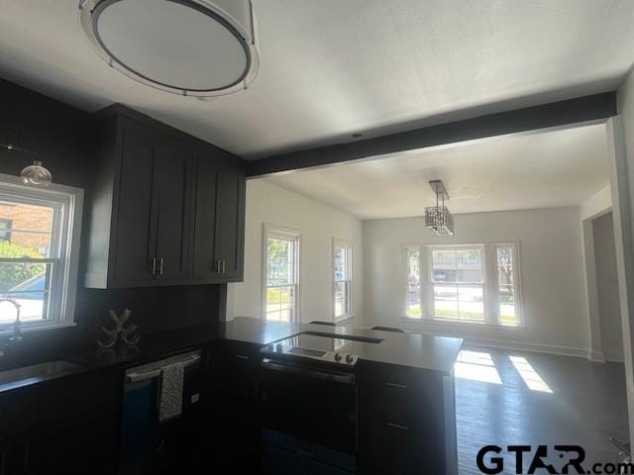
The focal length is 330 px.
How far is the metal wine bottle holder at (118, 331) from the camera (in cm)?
238.9
